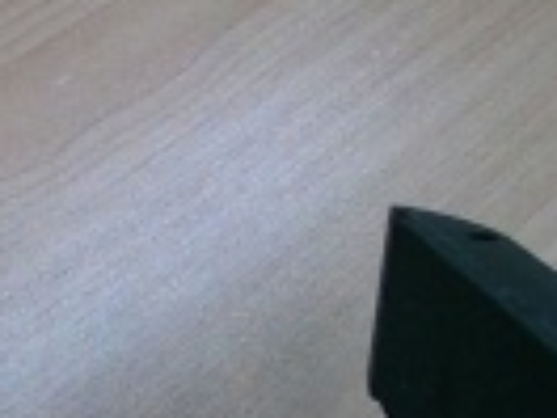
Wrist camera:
Which is closer to the camera if you compare the surface at x=289, y=6 and the surface at x=284, y=166?
Answer:
the surface at x=284, y=166
Is the surface at x=424, y=95 nearer than 0.08 m to the camera or not?
Answer:
no
The surface at x=132, y=259 vs the surface at x=31, y=40, which is nearer the lens?
Answer:
the surface at x=132, y=259
Based on this photo, what's the distance between the surface at x=310, y=272 and the surface at x=284, y=166? Measure in m.
Answer:
about 0.021 m
Let me know the depth of the surface at x=6, y=318. Measure in m.
Answer:
about 0.132 m
depth of the surface at x=310, y=272
Measure in m.
Answer:
about 0.146 m
Length of the straight line joining the surface at x=6, y=318 and the surface at x=132, y=259? Measure in m.
Answer:
about 0.022 m
